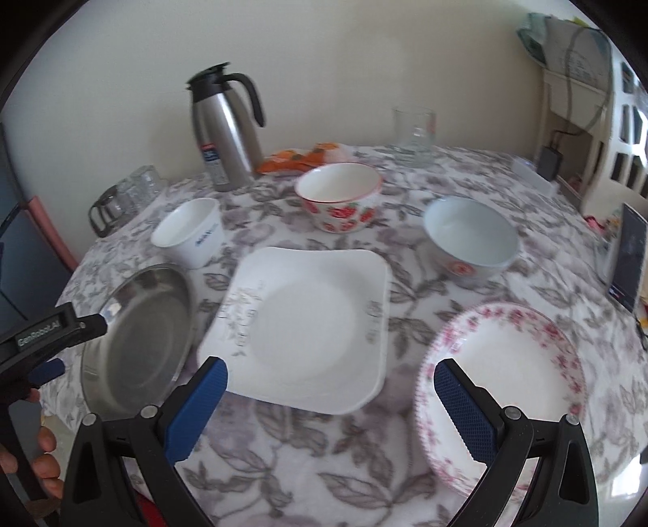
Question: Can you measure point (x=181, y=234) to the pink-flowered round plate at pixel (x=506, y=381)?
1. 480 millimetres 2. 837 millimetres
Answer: 1. 480 millimetres

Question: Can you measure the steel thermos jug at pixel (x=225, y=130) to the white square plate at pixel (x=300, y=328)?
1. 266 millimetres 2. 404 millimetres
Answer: 2. 404 millimetres

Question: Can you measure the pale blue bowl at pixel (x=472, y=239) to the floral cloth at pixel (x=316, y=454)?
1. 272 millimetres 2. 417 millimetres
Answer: 1. 272 millimetres

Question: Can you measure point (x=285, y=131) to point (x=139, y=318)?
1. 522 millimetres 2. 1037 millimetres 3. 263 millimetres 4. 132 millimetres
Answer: 1. 522 millimetres

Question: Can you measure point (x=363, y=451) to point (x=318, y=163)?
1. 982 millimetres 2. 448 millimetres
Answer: 2. 448 millimetres

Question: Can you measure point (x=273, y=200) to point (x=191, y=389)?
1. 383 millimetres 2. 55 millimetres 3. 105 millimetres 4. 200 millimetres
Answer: 1. 383 millimetres

